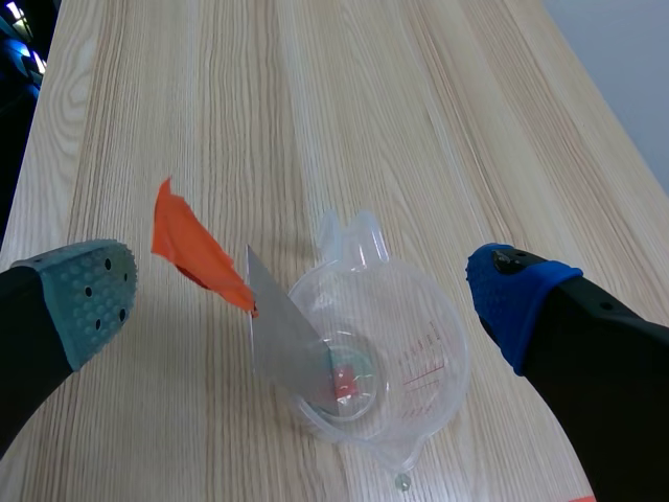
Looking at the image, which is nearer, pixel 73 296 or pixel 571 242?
pixel 73 296

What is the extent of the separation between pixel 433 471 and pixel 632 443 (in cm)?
21.5

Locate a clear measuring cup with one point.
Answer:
(402, 361)

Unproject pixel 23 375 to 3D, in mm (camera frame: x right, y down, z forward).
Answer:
(-61, 25, 78)

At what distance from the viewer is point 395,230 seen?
1.098 feet

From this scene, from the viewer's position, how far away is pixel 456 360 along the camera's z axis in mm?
203

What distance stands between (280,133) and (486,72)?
0.269 metres

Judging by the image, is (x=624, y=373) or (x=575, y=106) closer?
(x=624, y=373)

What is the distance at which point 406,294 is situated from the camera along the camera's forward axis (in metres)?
0.224

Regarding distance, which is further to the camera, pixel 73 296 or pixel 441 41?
pixel 441 41

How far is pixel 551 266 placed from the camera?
87 mm

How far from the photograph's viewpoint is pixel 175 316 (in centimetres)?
26.4

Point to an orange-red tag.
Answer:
(190,254)

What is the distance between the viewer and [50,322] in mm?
82

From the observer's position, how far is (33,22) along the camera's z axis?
0.871m

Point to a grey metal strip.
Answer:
[280, 333]

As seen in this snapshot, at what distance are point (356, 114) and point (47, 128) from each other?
0.257 meters

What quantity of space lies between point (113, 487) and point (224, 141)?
252 mm

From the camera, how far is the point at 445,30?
496 mm

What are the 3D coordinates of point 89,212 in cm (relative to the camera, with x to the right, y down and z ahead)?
(-17.7, -2.5, 28.6)
